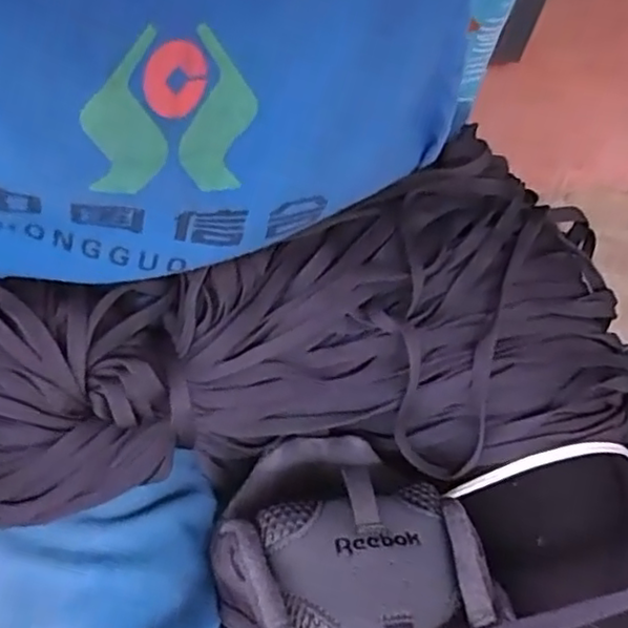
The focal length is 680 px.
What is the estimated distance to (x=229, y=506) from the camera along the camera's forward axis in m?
0.322

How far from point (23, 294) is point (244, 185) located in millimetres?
106

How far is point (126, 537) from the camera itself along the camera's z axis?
29.4 centimetres

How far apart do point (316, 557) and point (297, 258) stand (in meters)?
0.133

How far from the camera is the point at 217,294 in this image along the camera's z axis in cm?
30.6

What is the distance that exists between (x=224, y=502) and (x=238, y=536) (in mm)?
76

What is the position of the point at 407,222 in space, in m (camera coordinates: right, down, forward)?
(0.044, -0.044, 0.330)

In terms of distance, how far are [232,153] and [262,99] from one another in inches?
0.92

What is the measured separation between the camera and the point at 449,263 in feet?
1.069

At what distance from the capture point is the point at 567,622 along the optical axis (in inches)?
9.43

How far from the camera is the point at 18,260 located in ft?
0.938

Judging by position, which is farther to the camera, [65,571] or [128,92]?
[65,571]

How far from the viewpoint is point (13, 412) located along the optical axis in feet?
0.917

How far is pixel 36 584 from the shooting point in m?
0.283

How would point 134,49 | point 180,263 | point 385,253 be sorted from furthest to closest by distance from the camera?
point 385,253, point 180,263, point 134,49

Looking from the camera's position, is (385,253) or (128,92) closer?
(128,92)

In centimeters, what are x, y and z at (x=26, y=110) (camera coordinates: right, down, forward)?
(-9.3, -6.6, 21.5)

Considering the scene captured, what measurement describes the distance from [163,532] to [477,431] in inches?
5.93

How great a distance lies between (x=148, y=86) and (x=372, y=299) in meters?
0.141

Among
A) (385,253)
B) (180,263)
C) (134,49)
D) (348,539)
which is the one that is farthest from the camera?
(385,253)

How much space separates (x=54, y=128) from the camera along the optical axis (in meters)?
0.222

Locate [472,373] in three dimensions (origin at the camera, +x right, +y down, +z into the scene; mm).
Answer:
(70, 27, 312)

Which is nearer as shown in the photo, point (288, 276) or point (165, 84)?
point (165, 84)
